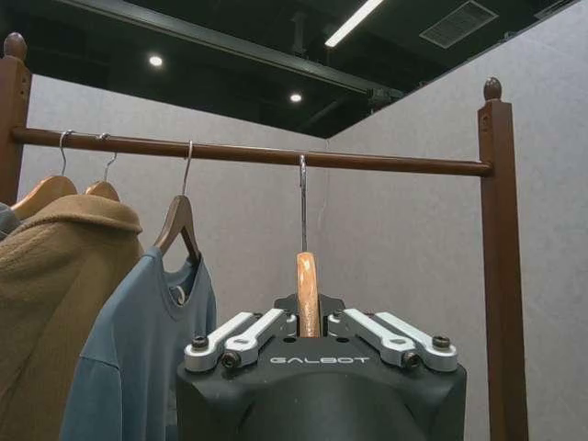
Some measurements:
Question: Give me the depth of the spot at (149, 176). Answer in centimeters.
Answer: Somewhere near 127.6 cm.

